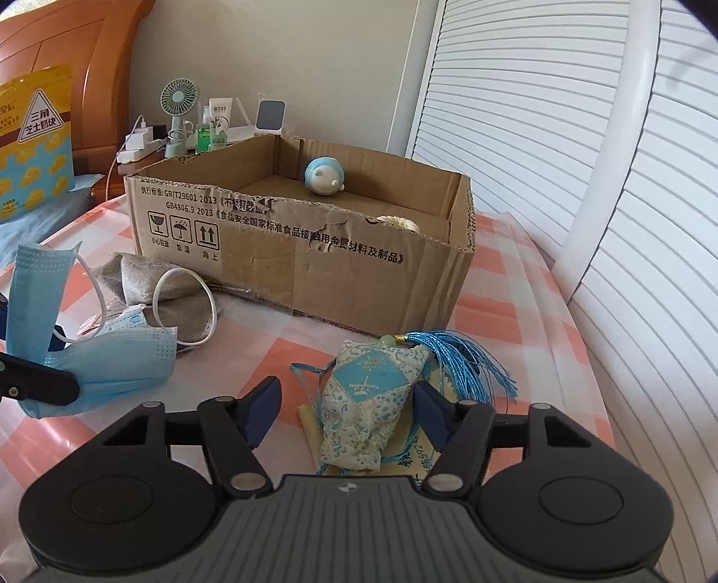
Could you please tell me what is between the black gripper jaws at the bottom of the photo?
A small patterned sachet is between the gripper jaws.
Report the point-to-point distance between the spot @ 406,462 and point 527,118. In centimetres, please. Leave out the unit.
56.5
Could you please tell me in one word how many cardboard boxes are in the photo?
One
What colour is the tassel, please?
Bright blue
